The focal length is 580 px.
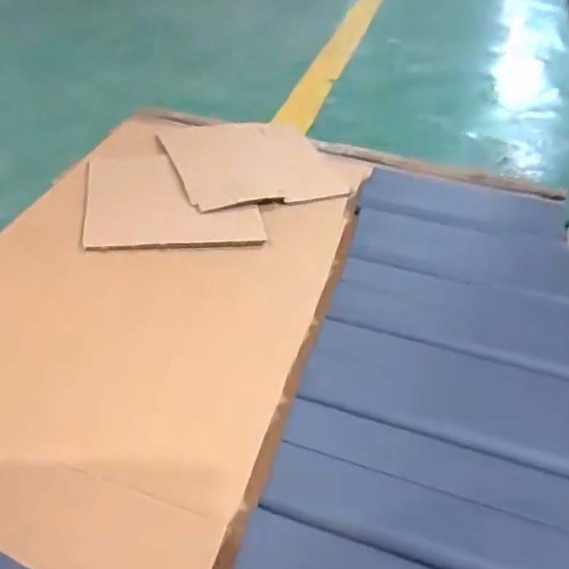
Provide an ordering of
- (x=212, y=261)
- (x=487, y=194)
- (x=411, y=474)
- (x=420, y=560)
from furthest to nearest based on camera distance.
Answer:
(x=487, y=194), (x=212, y=261), (x=411, y=474), (x=420, y=560)

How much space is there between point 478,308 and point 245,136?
1.997 feet

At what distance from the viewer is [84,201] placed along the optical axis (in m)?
0.98

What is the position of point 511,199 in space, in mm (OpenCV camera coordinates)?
(401, -151, 1134)

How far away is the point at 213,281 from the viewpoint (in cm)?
84.1

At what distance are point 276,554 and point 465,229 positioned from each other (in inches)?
26.43

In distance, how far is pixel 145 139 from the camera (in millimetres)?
1202

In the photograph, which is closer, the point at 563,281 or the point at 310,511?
the point at 310,511

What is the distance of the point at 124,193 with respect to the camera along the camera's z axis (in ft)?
3.29

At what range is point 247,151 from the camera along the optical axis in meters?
1.11

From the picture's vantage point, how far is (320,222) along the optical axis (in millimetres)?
999

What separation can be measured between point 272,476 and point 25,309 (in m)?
0.42

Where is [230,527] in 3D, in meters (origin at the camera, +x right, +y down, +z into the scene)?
(-0.053, 0.234, 0.543)

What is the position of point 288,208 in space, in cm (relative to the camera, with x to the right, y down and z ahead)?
(0.3, -13.0, 101.0)

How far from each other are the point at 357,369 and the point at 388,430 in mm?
91

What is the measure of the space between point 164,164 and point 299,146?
0.29 m

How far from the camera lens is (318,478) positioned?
57.5cm

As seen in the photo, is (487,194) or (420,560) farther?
(487,194)

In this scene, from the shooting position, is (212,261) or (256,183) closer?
(212,261)

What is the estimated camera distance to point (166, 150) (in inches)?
44.49

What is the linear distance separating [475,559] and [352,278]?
16.68 inches

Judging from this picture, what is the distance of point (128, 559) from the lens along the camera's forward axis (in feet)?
1.75

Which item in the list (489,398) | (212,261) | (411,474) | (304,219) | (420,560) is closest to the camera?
(420,560)
